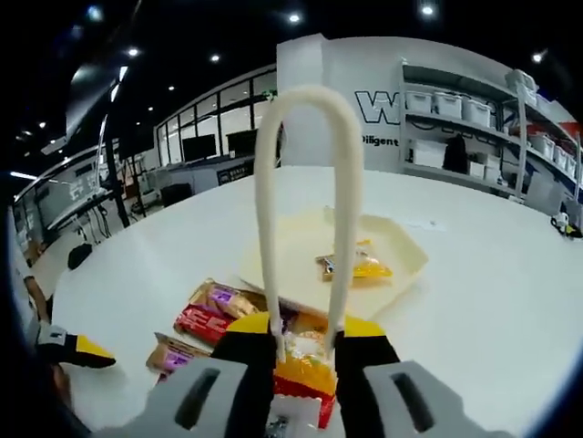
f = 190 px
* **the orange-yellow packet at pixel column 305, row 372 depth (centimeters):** 10
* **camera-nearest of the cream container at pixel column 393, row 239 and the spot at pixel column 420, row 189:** cream container at pixel column 393, row 239
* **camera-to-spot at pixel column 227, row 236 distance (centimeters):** 32
